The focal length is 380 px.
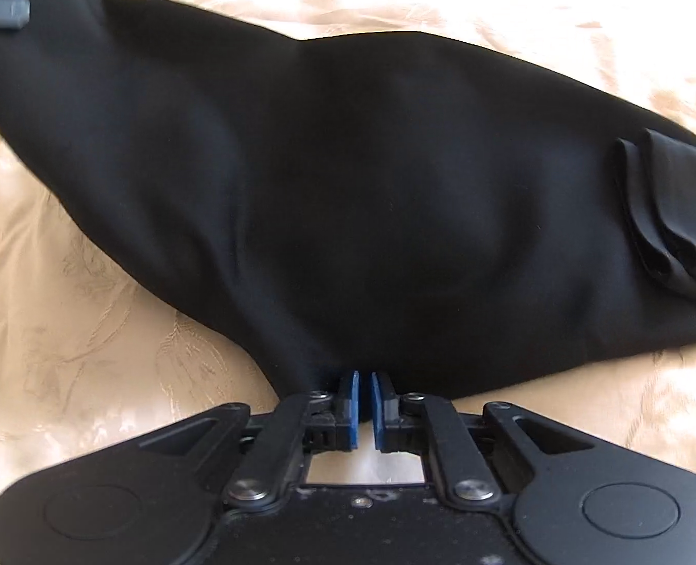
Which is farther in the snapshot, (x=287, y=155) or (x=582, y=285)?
(x=287, y=155)

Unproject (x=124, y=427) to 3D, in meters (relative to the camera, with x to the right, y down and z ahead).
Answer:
(-0.099, 0.063, 0.140)

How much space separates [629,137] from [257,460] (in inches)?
9.45

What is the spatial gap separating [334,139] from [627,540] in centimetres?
18.0

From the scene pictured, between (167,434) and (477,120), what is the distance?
0.186m

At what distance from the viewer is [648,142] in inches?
6.33

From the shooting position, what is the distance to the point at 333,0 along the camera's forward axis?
235 millimetres

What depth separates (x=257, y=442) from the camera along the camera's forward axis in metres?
0.071

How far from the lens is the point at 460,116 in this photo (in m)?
0.175

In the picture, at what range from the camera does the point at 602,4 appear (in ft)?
0.758

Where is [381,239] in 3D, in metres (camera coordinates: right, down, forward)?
(0.014, -0.018, 0.159)

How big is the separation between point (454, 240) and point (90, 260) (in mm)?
190

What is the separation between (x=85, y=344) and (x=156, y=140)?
0.357 ft

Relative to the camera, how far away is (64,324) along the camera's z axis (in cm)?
16.5

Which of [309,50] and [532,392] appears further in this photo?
[309,50]

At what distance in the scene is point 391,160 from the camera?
167 millimetres

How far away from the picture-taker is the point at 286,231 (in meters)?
0.156

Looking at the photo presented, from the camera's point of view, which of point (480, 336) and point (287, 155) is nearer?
point (480, 336)

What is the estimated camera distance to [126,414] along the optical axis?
143 mm

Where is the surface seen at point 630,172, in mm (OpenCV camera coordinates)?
(149, -59, 157)

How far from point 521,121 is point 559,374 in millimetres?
128
